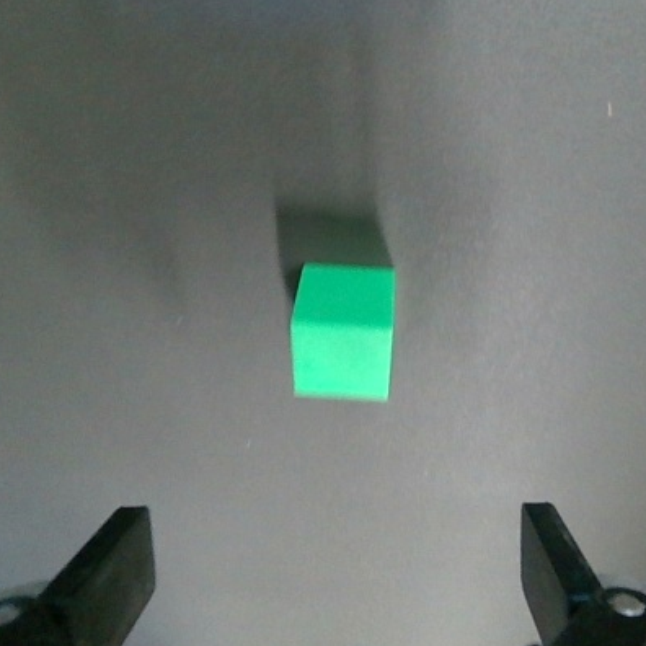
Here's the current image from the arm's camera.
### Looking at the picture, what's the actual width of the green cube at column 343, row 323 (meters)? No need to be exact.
0.03 meters, roughly.

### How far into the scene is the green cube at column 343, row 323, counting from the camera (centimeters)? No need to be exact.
Close to 22 centimeters.

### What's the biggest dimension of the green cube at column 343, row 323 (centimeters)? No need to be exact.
About 5 centimeters, I think.

